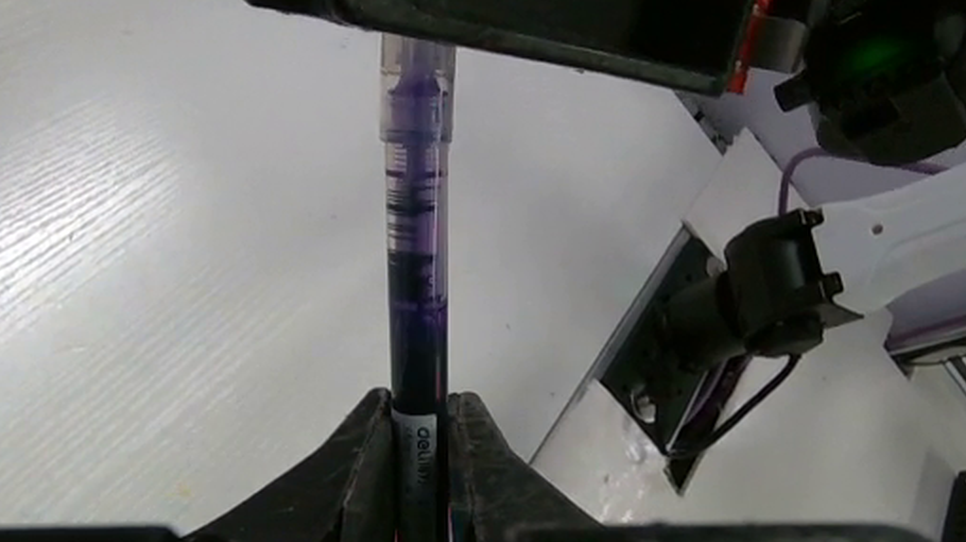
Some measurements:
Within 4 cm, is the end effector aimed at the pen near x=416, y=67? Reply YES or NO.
NO

